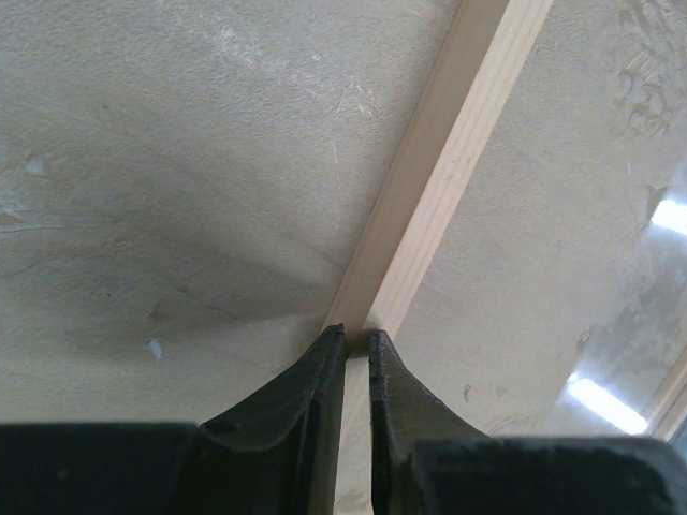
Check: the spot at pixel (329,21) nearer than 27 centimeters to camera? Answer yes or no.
yes
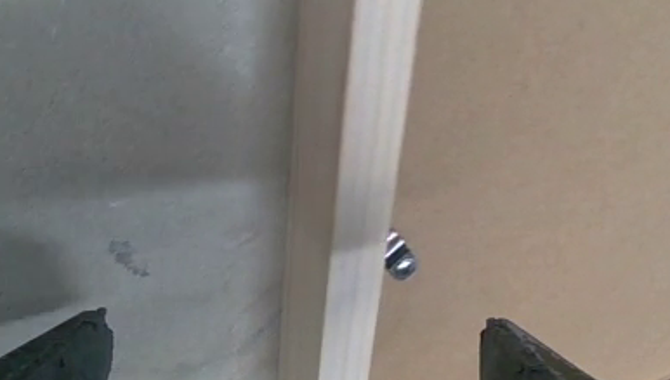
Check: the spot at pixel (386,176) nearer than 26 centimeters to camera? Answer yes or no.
yes
